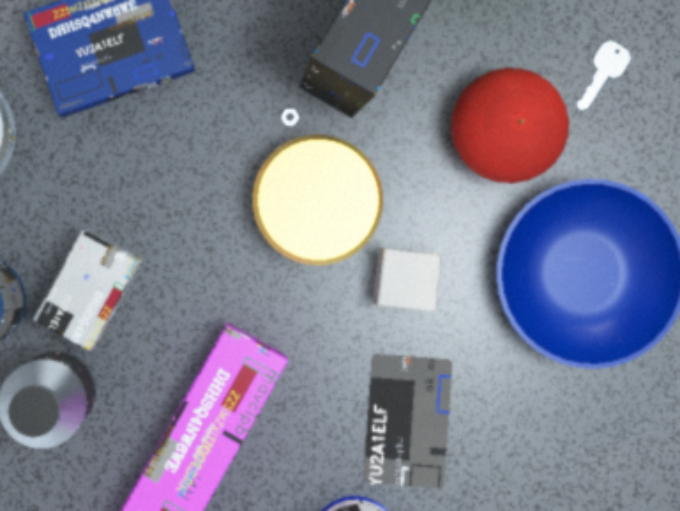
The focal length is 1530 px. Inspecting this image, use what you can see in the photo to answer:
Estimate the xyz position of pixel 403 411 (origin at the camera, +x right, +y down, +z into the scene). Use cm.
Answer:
(4.2, 10.3, 103.4)

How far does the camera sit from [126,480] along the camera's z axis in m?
1.023

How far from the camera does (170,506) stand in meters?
0.986

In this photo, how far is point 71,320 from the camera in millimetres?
975

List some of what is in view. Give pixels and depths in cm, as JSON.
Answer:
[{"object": "box", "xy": [375, 22], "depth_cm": 85.1}, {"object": "can", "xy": [317, 200], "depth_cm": 99.3}, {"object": "card", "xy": [407, 421], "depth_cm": 103.4}, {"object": "bowl", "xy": [592, 273], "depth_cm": 103.7}]

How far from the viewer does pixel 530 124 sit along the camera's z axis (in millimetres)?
967

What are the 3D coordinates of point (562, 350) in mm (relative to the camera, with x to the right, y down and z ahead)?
(144, 62, 1017)

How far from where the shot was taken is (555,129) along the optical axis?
97.5 cm

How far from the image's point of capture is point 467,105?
0.981 meters

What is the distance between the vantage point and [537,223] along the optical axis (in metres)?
1.026

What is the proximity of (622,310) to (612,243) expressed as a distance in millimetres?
45

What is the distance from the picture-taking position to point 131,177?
102.0 centimetres
